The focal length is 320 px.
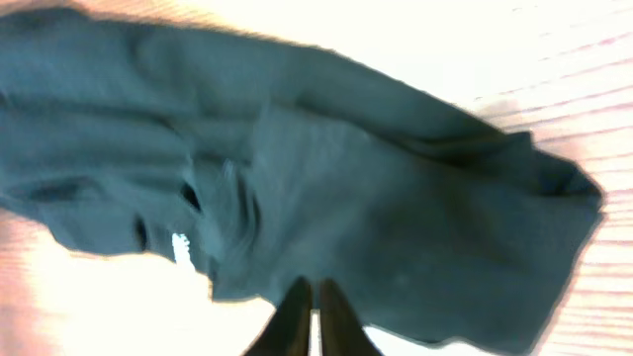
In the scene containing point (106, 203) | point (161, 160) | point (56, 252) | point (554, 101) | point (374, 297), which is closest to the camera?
point (554, 101)

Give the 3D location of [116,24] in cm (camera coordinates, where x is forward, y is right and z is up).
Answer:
(21.6, -13.4, 10.4)

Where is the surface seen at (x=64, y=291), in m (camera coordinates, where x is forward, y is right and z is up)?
(0.324, -0.254, -0.117)

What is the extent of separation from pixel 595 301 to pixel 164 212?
266 millimetres

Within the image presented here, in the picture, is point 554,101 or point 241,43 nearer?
point 554,101

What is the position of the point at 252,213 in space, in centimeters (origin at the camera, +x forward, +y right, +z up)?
(20.9, -4.0, -2.4)

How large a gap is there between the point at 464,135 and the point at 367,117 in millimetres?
54

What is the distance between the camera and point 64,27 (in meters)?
0.22

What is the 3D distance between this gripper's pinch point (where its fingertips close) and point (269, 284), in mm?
130

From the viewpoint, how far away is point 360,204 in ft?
0.62

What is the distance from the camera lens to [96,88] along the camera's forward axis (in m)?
0.22

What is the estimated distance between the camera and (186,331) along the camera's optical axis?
27.6 cm

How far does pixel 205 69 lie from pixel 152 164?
74mm

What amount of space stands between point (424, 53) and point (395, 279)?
12.7 cm

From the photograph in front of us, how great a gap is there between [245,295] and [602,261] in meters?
0.21

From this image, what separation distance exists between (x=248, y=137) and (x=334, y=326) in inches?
6.13

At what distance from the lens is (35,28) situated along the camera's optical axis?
0.23 meters

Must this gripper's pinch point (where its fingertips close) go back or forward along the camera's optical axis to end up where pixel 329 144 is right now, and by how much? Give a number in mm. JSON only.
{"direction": "forward", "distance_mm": 92}

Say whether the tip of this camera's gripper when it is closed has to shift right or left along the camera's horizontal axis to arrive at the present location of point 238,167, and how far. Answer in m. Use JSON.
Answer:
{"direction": "left", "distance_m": 0.048}

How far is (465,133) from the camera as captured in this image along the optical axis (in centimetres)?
17.3

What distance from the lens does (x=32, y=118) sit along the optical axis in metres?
0.24

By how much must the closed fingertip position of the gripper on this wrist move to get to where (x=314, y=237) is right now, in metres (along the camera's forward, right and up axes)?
(0.104, 0.000, -0.003)

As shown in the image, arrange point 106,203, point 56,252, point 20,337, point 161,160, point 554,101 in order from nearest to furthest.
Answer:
point 554,101 < point 161,160 < point 106,203 < point 56,252 < point 20,337

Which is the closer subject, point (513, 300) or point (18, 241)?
point (513, 300)

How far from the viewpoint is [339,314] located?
0.221 feet

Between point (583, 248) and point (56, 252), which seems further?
point (56, 252)

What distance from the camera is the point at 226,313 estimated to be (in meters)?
0.26
